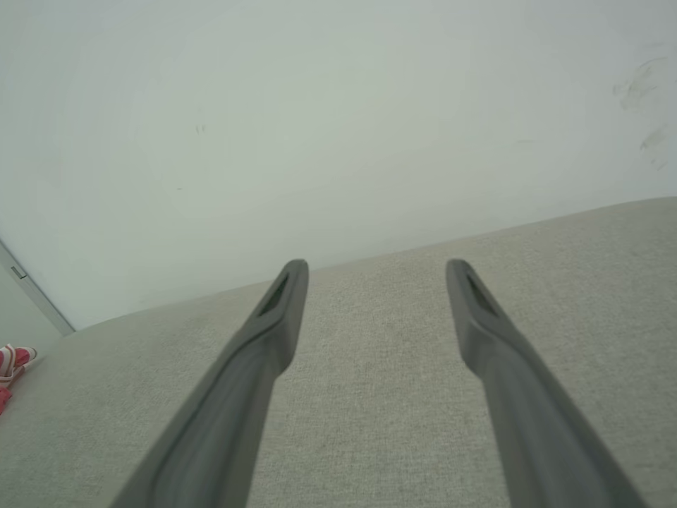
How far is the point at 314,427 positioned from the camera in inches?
10.26

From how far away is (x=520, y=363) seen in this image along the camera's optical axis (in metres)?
0.066

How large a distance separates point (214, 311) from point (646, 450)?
485 millimetres

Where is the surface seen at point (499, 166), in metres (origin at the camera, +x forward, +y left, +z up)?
(0.562, -0.276, 0.150)

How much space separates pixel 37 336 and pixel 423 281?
1028 millimetres

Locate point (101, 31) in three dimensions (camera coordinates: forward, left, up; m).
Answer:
(0.606, 0.409, 0.384)

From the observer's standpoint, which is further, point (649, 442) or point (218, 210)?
point (218, 210)

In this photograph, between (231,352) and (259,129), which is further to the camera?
(259,129)

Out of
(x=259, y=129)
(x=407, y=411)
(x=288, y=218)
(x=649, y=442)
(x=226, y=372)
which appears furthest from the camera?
(x=288, y=218)

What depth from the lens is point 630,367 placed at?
0.211m

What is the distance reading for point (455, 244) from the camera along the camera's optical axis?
45.2 cm

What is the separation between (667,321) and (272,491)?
311mm

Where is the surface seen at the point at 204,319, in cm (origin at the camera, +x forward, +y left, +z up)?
(49.0, 18.3, -9.0)

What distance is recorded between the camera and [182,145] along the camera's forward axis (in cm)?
67.1

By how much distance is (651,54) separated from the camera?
441 mm

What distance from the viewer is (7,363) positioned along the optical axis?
544 mm

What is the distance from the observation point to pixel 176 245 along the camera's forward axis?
0.784 m

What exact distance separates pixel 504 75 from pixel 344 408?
1.722 feet

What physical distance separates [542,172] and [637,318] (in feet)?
1.253

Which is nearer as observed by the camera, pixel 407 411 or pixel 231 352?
pixel 231 352

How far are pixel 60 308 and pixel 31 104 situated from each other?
535 millimetres

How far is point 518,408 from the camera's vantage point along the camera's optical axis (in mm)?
61

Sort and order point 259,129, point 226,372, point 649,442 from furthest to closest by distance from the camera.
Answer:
point 259,129 → point 649,442 → point 226,372
